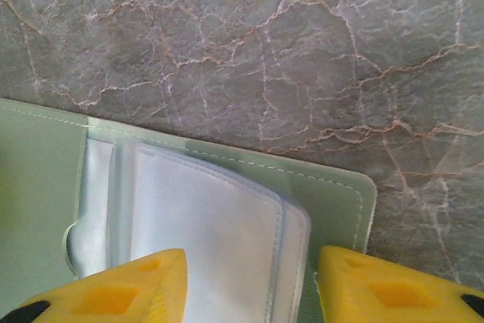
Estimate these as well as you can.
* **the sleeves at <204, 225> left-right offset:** Left by 1.6 centimeters
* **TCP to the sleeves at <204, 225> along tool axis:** 1.9 centimeters
